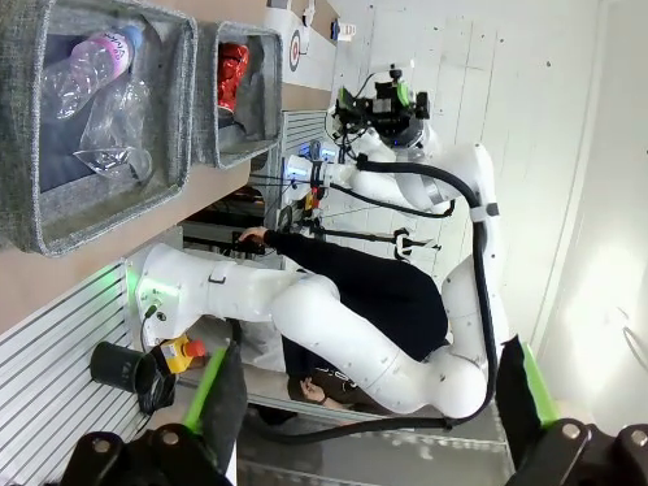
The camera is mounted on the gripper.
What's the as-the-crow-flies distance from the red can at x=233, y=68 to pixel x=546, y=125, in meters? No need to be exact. The vector from the red can at x=233, y=68 to pixel x=546, y=125 has a length of 3.25 meters.
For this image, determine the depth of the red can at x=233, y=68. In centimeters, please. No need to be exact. Along the camera's viewing axis, the red can at x=233, y=68 is 75 centimeters out.
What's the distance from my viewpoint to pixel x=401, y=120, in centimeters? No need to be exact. From the lens, pixel x=401, y=120 is about 74 centimeters away.
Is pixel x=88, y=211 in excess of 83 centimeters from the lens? no
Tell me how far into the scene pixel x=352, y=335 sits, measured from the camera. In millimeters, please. Relative to the camera, pixel x=352, y=335 sits at a depth of 824 millimeters.
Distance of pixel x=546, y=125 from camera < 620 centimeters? yes
